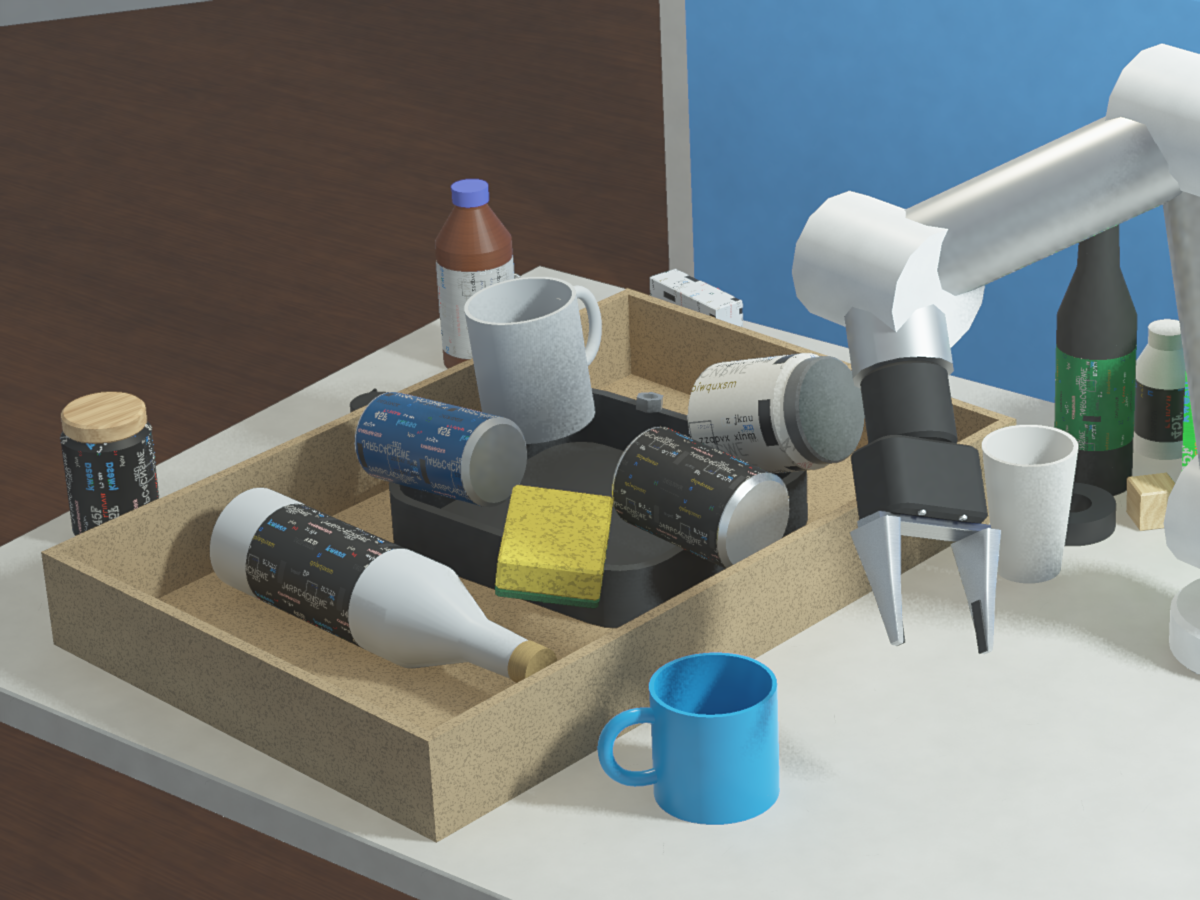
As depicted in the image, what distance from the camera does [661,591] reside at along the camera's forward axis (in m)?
2.246

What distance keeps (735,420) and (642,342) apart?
316 millimetres

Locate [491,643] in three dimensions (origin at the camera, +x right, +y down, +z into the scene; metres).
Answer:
(-0.073, 0.130, 2.138)

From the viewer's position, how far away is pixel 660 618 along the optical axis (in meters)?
2.118

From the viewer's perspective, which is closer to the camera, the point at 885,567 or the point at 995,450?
the point at 885,567

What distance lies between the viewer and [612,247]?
15.042 feet

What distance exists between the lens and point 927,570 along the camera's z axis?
7.589 ft

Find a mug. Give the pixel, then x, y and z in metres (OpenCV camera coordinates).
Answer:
(534, 354), at (-0.049, -0.072, 2.378)

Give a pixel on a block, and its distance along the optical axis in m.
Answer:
(1148, 499), 2.341 m

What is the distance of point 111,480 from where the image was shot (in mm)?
2370

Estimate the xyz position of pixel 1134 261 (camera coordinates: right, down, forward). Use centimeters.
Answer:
(46.4, -16.4, 275.7)

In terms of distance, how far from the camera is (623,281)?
14.664ft

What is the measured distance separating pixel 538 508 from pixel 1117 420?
45.8 cm

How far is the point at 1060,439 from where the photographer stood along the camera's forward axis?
2285mm

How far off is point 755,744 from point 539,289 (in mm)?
556

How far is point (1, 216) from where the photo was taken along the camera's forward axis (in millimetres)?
4803

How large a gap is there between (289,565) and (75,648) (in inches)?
6.51

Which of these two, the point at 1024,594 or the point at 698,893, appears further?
the point at 1024,594

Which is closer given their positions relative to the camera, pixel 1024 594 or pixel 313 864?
pixel 1024 594
